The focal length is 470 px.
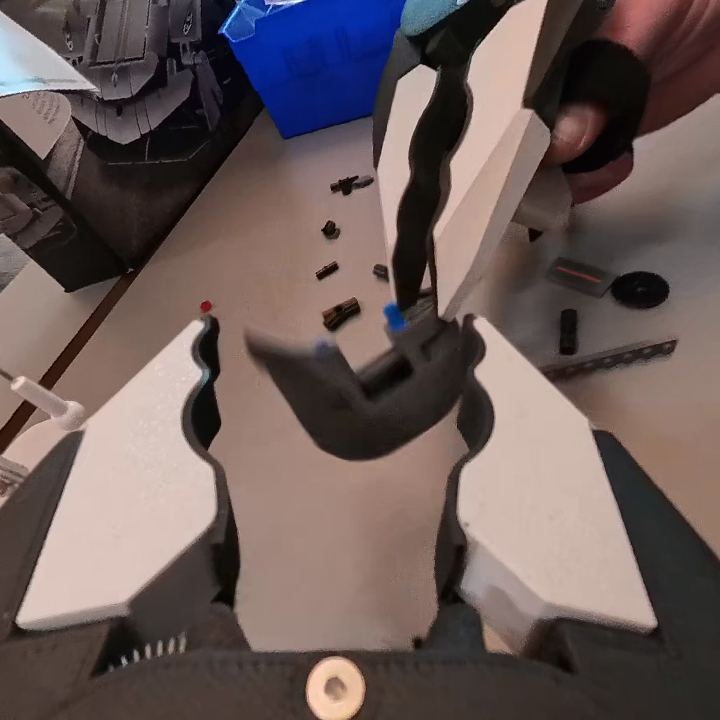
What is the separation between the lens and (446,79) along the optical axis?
0.17 metres

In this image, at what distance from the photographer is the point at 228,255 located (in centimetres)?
36.8

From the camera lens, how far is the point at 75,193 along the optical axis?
1.141 feet

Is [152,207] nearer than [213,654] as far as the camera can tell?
No

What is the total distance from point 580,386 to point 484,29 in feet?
0.49

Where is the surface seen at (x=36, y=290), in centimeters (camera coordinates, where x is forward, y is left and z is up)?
(43.3, 31.0, 6.6)

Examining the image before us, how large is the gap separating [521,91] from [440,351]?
8.0cm

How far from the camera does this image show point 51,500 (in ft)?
0.24

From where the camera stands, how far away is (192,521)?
7.0 centimetres

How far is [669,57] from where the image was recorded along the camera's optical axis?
0.18m

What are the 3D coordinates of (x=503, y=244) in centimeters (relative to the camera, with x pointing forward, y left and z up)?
(28.5, -8.5, 6.8)

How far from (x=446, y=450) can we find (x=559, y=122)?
5.34 inches

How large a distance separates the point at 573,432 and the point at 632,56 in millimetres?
131

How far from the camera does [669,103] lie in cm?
21.1

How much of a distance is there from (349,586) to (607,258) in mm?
211

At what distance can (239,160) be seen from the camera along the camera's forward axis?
46.8 cm

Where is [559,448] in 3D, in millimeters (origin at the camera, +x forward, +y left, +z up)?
(86, -36, -16)

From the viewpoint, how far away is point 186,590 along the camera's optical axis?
0.07m

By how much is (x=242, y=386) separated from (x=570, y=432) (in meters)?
0.22
